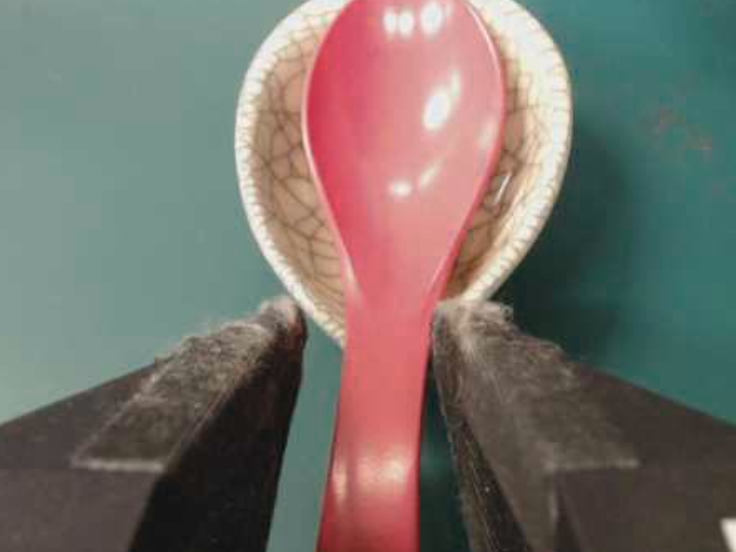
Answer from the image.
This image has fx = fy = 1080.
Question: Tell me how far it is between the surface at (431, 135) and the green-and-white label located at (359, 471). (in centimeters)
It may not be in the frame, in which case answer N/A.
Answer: N/A

Question: When you look at this picture and think about how far things are from the camera, which would you say is nearer, the surface at (414, 331) or the surface at (186, 240)?
Answer: The surface at (414, 331), I think.

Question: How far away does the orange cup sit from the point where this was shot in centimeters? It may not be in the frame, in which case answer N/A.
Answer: N/A

Question: distance camera the surface at (113, 369)
(in centimeters)
Answer: Its depth is about 21.6 centimetres.

Question: camera to the spoon distance pls
(in centimeters)
It may not be in the frame, in which case answer N/A.
Answer: Close to 18.8 centimetres.

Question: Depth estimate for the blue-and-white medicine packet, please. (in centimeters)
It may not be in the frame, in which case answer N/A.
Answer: N/A

